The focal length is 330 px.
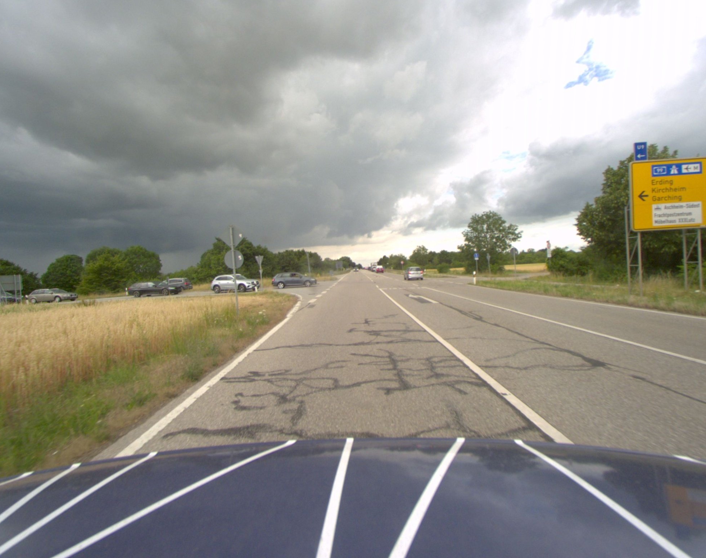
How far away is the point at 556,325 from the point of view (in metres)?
8.24

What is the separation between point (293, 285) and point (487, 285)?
16838 mm

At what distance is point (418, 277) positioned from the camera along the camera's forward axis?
3523 centimetres

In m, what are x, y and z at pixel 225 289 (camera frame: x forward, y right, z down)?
(29.31, -11.46, 0.91)

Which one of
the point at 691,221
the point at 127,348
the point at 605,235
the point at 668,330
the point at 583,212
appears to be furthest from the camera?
the point at 583,212

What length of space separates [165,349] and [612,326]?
9.93 m

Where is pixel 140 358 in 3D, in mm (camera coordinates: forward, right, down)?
(6197, -4022, 1493)

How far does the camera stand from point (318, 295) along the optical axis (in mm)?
20424

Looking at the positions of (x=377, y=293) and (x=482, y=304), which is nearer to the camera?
(x=482, y=304)

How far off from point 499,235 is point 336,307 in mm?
36189

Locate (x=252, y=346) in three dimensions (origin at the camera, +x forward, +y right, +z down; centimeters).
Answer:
(714, -220, 146)

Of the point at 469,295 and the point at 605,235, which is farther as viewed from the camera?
the point at 605,235

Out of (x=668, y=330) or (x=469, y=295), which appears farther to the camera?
(x=469, y=295)

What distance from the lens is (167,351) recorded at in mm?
6141

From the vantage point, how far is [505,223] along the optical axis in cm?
4251

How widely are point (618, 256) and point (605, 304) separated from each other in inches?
615

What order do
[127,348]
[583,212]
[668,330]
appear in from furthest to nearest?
1. [583,212]
2. [668,330]
3. [127,348]

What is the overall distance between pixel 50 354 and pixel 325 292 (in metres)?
17.5

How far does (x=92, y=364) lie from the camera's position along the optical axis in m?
5.13

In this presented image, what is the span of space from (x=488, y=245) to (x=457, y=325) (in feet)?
125

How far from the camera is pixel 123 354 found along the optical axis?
5.89 meters

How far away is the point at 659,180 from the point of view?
36.8 ft

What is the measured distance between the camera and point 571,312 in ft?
33.4
